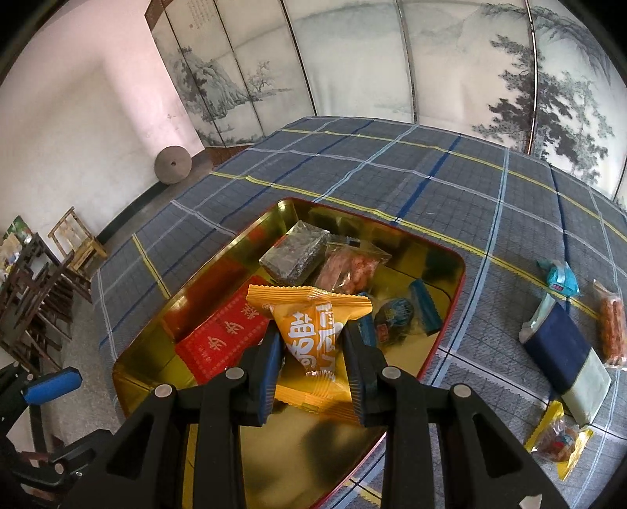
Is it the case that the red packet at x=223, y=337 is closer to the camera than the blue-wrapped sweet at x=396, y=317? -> Nope
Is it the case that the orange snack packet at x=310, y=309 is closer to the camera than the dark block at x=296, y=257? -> Yep
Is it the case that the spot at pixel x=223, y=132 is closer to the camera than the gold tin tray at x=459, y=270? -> Nope
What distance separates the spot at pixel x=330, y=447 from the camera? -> 125mm
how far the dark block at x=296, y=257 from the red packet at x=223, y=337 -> 91mm
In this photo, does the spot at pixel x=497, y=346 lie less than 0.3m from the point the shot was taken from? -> Yep
